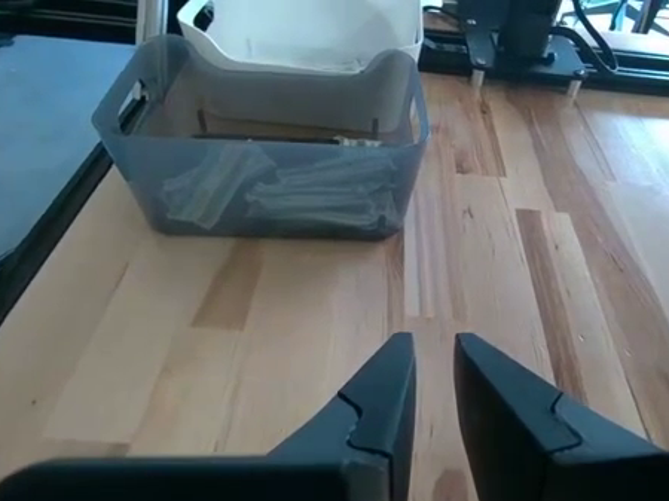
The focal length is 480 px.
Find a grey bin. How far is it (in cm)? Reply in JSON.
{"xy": [277, 155], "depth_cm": 28.6}
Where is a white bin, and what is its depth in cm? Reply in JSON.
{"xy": [281, 36], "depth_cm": 48.4}
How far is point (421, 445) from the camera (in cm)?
24.2
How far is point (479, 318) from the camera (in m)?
0.300
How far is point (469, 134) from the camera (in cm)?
44.4
